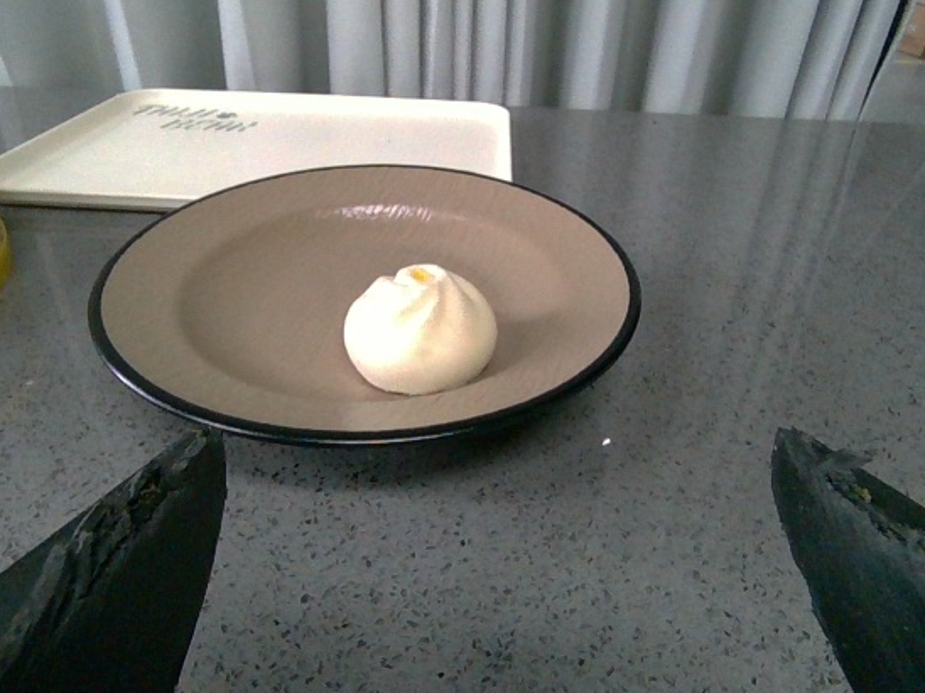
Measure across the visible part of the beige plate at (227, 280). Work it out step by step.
True size ≈ 21.3 cm
Edges: (88, 305), (640, 305)
Apparent size = 640 − 88 = 552 px
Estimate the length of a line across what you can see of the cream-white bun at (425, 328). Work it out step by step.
True size ≈ 5.7 cm
Edges: (347, 355), (491, 307)
Apparent size = √((491 − 347)² + (355 − 307)²) = 152 px
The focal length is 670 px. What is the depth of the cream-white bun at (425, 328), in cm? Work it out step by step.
Distance = focal length × true size / apparent size = 670 × 5.7 / 152 = 25.1 cm
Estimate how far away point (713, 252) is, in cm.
42.2
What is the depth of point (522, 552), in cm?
22.1
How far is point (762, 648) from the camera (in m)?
0.194
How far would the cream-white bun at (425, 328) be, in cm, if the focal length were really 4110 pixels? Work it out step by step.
Distance = focal length × true size / apparent size = 4110 × 5.7 / 152 = 154.1 cm
